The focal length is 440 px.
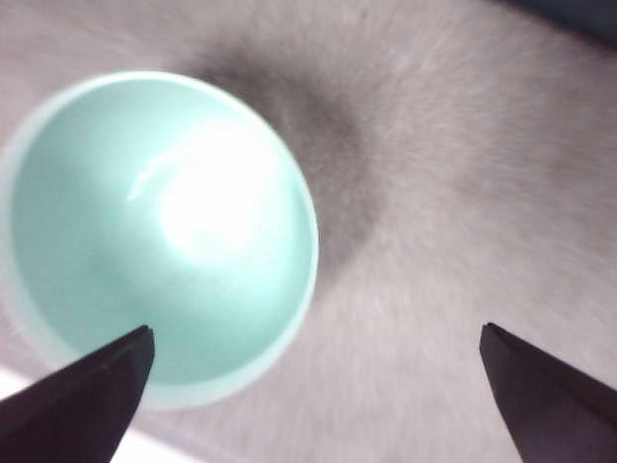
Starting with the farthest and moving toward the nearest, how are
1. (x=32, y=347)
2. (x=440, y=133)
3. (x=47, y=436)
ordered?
(x=32, y=347) → (x=440, y=133) → (x=47, y=436)

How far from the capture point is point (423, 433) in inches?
8.46

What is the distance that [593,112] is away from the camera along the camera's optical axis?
18.3 centimetres

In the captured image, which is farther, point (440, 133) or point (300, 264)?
point (440, 133)

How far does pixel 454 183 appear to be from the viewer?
19.6 cm

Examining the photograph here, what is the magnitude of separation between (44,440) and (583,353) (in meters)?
0.209

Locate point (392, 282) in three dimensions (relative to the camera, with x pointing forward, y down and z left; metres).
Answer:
(0.206, 0.024, -0.039)

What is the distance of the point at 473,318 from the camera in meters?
0.204

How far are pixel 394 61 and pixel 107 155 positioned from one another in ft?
0.410

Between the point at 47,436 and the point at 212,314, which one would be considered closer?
the point at 47,436

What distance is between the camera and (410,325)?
0.683ft

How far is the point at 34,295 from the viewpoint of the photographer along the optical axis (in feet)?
0.572

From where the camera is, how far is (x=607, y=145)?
0.185 m

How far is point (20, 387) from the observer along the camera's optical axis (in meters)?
0.248

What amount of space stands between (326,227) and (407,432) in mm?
108

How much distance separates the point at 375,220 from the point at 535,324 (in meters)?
0.086

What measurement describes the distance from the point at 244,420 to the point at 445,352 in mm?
106

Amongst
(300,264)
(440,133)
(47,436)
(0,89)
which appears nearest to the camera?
(47,436)

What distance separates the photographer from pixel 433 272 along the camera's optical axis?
0.203 metres

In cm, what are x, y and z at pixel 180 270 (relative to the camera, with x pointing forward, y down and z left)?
(21.3, 1.8, 6.1)

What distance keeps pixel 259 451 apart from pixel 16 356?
0.457ft

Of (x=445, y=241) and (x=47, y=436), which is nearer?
(x=47, y=436)

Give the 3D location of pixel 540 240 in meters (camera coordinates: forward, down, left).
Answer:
(0.195, 0.004, -0.102)
